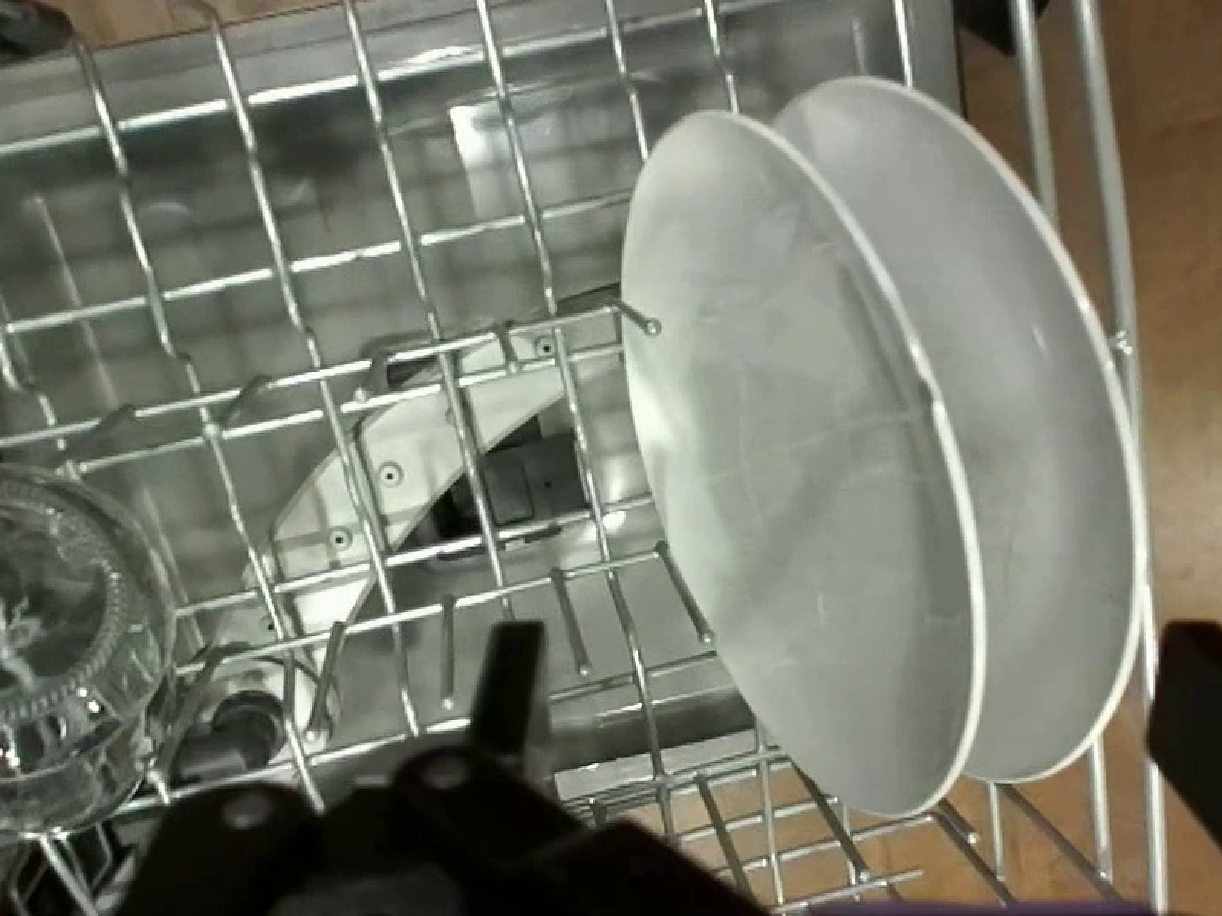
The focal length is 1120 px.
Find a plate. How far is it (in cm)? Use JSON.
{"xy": [800, 461], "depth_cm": 30.5}
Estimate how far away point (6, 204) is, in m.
0.74
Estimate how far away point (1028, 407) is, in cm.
25.4
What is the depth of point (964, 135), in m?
0.25
